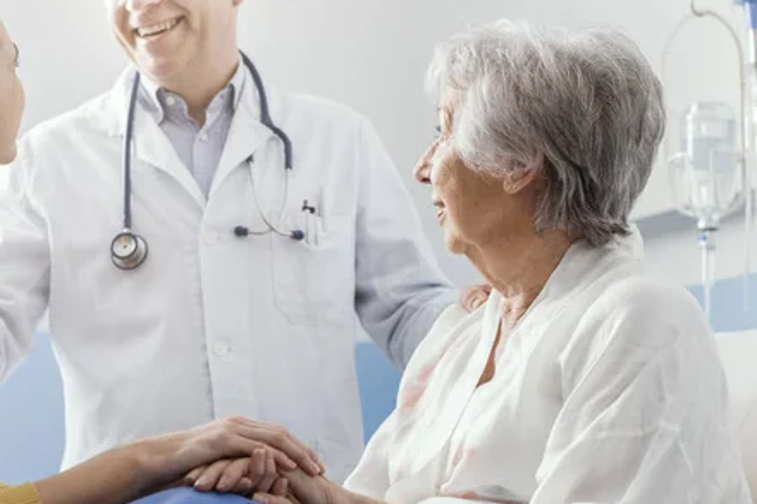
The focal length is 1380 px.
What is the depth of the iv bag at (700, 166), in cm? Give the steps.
Endpoints: (700, 101), (710, 230)
Real size ≈ 25.2 cm
Size in pixels = sqrt((710 - 700)^2 + (230 - 101)^2) = 129 px
Depth = focal length * real size / size in pixels = 1380 * 25.2 / 129 = 269.6 cm
